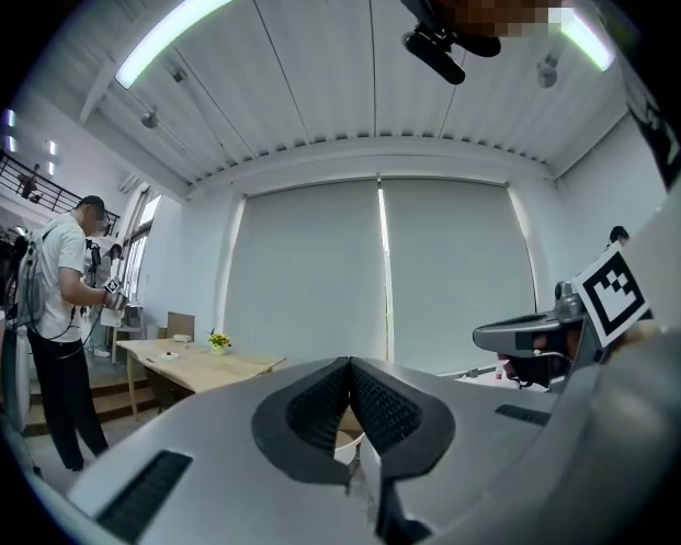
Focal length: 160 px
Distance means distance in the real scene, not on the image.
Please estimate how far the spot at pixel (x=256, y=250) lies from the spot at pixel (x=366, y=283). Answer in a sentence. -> The Euclidean distance from the spot at pixel (x=256, y=250) to the spot at pixel (x=366, y=283) measures 50.3in.
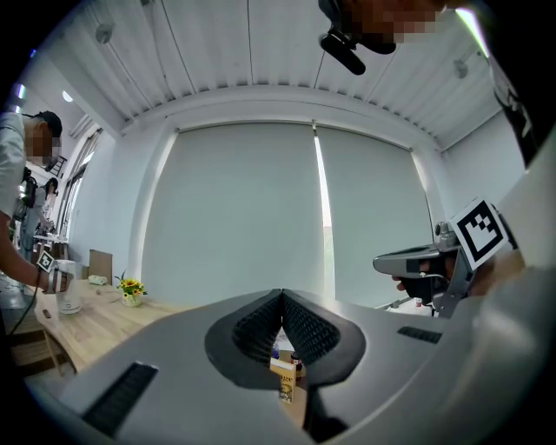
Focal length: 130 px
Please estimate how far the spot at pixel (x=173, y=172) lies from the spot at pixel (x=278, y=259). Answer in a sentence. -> The Euclidean distance from the spot at pixel (x=173, y=172) to the spot at pixel (x=278, y=259) measures 55.3in.
